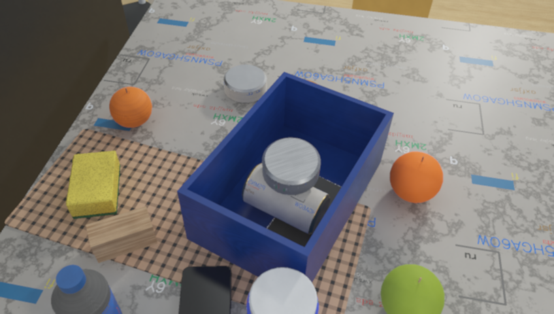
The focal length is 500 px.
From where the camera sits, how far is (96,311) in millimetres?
584

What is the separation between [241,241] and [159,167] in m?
0.259

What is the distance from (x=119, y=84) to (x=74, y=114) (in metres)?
0.245

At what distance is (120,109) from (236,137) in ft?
0.816

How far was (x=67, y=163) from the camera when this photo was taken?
85.8 cm

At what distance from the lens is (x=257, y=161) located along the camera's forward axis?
0.867m

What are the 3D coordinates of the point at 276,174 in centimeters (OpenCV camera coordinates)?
(0.0, 2.5, 70.0)

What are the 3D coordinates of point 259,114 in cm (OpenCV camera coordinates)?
(-2.8, -6.8, 80.2)

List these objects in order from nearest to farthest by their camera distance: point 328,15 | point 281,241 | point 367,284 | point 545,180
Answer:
1. point 281,241
2. point 367,284
3. point 545,180
4. point 328,15

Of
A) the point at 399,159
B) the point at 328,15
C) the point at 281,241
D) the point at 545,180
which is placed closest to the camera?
the point at 281,241

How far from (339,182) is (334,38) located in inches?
16.65

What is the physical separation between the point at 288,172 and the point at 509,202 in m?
0.394

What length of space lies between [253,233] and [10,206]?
0.610 metres

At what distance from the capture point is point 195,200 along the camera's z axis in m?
0.664

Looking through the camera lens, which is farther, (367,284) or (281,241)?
(367,284)

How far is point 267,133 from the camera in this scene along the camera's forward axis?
34.16 inches

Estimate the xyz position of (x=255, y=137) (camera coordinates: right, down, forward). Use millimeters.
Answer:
(-36, -32, 823)

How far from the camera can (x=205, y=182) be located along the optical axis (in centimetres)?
72.0

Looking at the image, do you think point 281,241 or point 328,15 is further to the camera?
point 328,15

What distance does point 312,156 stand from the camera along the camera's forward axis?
72.0cm

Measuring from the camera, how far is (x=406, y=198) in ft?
2.597

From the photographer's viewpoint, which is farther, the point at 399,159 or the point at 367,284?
the point at 399,159

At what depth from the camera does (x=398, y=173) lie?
78.3 centimetres
